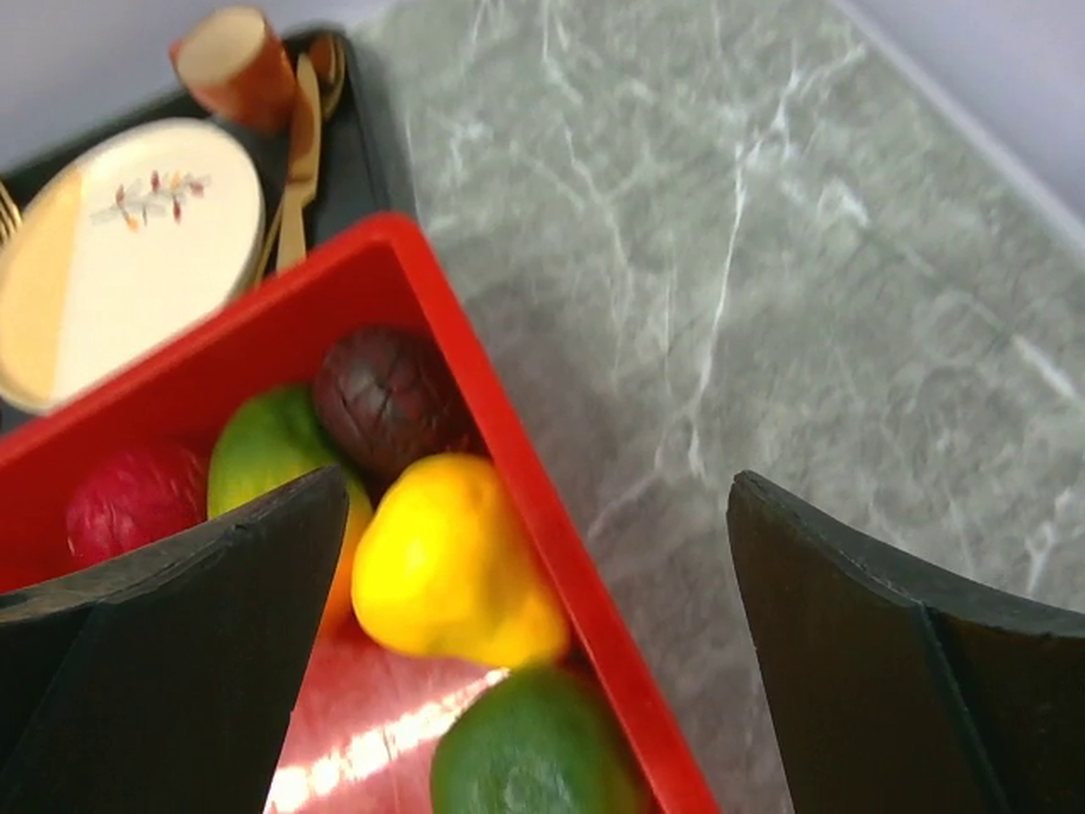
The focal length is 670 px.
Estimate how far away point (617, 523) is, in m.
0.285
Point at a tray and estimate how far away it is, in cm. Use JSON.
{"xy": [375, 708], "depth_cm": 27.7}
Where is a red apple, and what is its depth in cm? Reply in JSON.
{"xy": [144, 496], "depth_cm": 27.9}
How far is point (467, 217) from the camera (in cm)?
37.0
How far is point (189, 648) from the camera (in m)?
0.089
